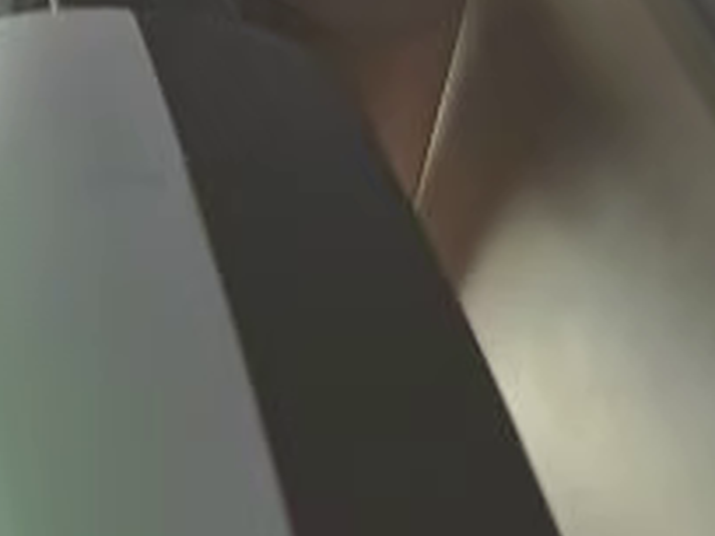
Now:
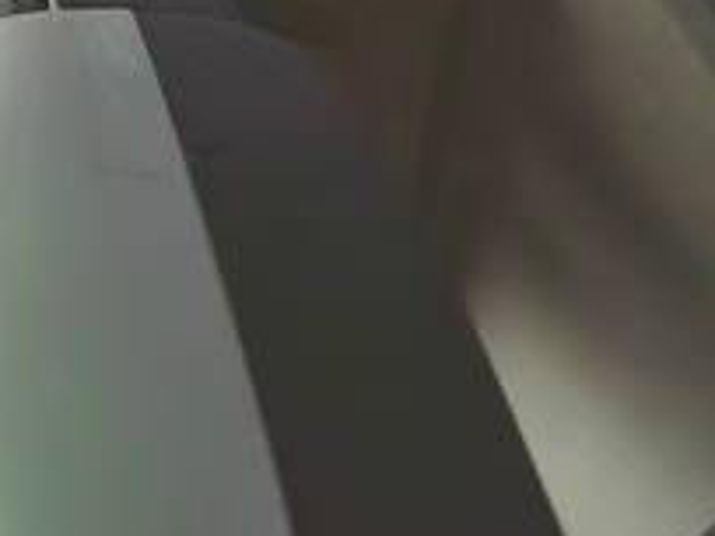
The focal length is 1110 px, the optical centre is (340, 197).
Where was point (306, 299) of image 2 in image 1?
on the gripper
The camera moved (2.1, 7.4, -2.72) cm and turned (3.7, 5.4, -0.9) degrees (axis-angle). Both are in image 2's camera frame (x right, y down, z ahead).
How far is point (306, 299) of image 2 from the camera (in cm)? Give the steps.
In image 1: it moves with the camera, so can't triangulate
Estimated depth ≈ 6.6 cm
